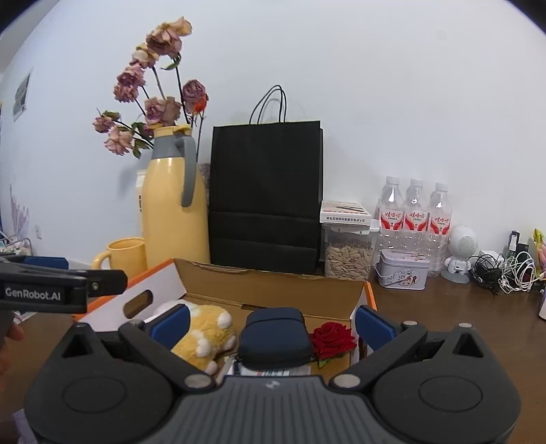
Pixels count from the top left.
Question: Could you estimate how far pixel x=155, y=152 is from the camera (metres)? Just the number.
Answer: 0.432

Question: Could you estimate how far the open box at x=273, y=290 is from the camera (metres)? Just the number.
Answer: 0.386

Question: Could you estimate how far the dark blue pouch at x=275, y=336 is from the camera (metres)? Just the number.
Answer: 0.227

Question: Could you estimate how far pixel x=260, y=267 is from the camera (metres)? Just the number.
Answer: 0.566

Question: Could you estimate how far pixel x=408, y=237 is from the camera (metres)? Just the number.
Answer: 0.521

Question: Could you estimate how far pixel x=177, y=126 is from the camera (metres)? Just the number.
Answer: 0.403

